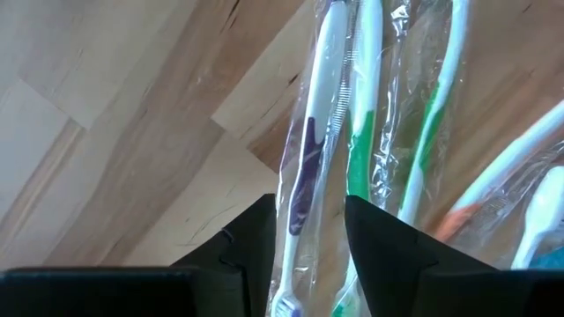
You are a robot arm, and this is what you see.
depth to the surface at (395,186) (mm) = 138
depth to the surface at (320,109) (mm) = 127
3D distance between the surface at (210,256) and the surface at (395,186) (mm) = 104
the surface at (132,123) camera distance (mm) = 142
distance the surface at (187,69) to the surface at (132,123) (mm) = 40
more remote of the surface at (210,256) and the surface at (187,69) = surface at (187,69)
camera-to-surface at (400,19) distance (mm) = 122
